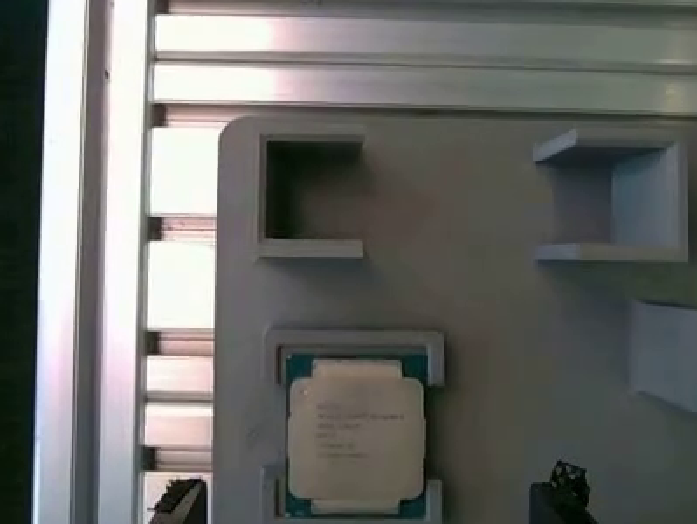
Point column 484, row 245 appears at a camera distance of 237 mm.
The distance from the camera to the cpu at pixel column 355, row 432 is 220 mm.
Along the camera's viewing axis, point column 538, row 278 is 238 mm out.
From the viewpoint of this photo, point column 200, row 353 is 242 mm away.
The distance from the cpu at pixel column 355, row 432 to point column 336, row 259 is 57 mm.
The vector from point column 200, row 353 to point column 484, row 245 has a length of 105 mm.
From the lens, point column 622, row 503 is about 242 mm away.
